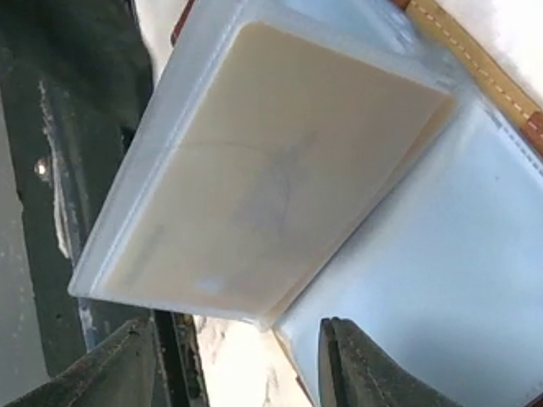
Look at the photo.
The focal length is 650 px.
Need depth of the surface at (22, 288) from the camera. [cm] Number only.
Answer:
37.7
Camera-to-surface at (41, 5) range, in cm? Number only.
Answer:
13.5
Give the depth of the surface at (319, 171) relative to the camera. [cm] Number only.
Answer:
14.7
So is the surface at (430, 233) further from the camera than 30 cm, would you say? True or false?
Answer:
False
